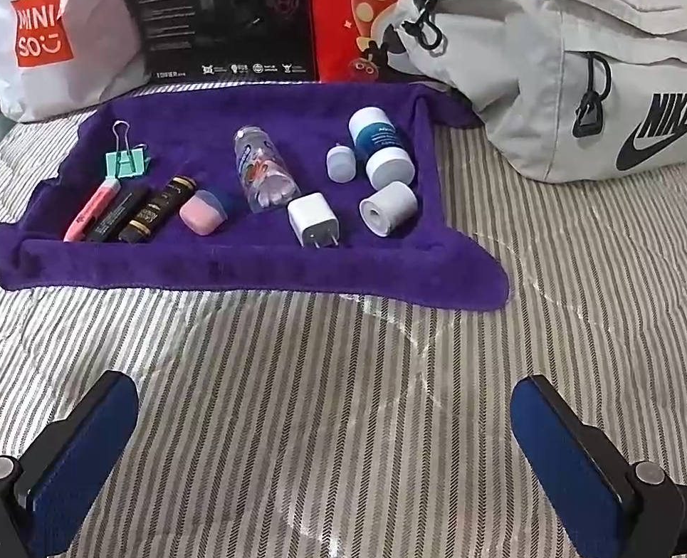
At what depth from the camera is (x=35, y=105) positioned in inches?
16.83

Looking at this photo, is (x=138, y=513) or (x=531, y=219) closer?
(x=138, y=513)

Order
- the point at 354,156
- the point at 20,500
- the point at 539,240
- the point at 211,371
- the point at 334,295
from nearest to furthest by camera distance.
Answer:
1. the point at 20,500
2. the point at 211,371
3. the point at 334,295
4. the point at 539,240
5. the point at 354,156

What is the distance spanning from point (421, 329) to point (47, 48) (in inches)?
19.08

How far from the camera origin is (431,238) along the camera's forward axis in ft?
0.884

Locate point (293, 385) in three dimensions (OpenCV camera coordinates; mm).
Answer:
(-29, 64, 256)

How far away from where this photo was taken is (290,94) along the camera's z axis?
39.1 cm

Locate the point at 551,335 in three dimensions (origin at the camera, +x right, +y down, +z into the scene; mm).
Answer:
(138, 39, 267)

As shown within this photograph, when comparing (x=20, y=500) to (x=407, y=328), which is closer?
(x=20, y=500)

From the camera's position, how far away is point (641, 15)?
0.877ft

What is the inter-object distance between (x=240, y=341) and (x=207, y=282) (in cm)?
4.9

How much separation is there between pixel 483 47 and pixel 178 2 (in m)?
0.329

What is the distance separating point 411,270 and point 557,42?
0.654ft

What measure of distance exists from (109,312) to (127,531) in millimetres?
159

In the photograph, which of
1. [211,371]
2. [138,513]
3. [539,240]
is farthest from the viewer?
[539,240]

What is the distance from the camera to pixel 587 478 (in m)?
0.072

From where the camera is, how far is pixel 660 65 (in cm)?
27.4

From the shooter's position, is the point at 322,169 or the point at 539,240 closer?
the point at 539,240

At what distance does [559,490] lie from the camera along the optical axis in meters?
0.083

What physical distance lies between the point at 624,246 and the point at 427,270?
0.189 meters

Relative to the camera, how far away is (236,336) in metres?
0.277

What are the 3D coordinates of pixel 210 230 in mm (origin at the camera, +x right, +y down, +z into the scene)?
(-100, -36, 318)

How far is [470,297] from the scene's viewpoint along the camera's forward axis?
0.904ft
